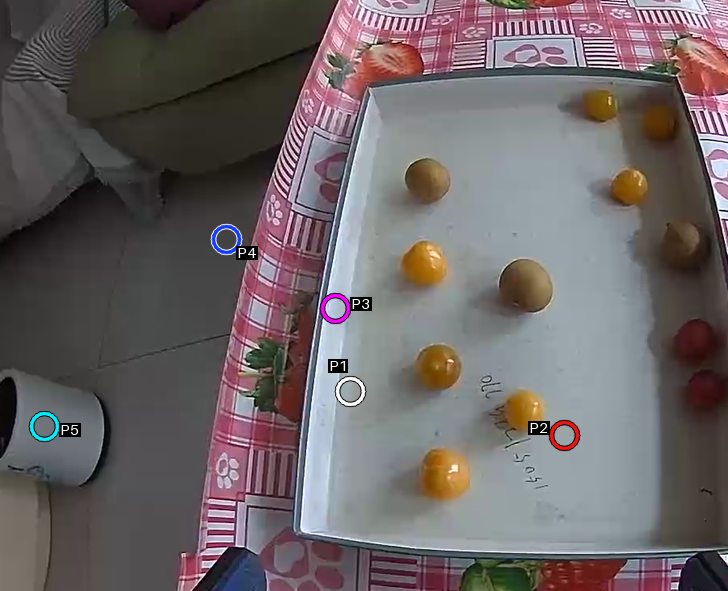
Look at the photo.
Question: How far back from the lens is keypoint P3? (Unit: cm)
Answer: It's about 27.9cm away.

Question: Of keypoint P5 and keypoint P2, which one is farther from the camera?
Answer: Keypoint P5.

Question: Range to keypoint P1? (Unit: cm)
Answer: I'd estimate 26.7cm.

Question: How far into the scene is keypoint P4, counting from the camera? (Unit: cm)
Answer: Keypoint P4 sits about 117.2cm away.

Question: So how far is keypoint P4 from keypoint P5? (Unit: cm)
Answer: It's about 59.5cm.

